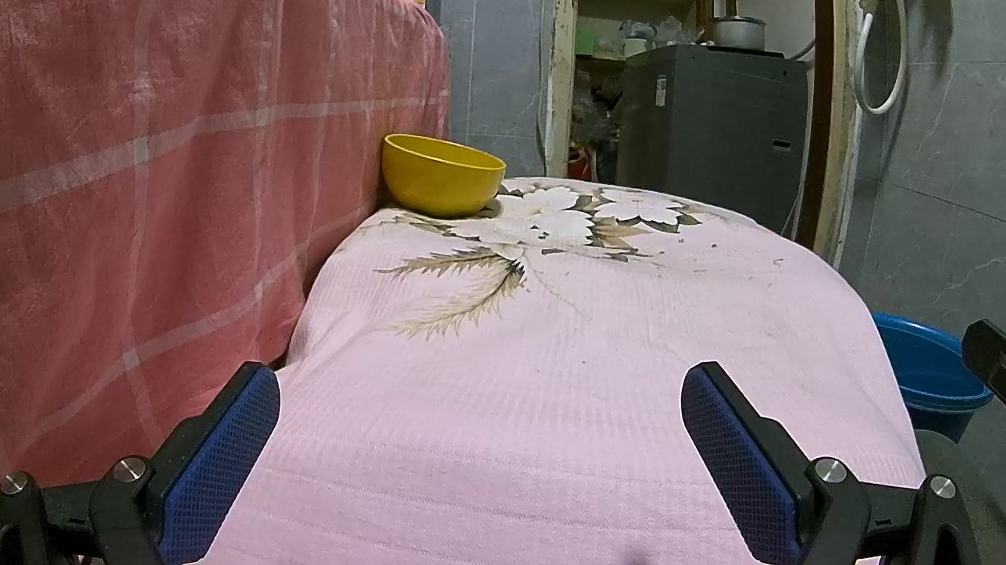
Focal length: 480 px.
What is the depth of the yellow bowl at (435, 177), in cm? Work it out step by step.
Actual span ≈ 12.2 cm
Opposite edges: (381, 163), (496, 192)
Span in pixels = √((496 − 381)² + (192 − 163)²) = 119 px
Distance from the camera = focal length × actual span / span in pixels = 480 × 12.2 / 119 = 49.2 cm
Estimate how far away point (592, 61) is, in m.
1.94
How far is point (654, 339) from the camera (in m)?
0.25
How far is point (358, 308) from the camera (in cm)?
29.6
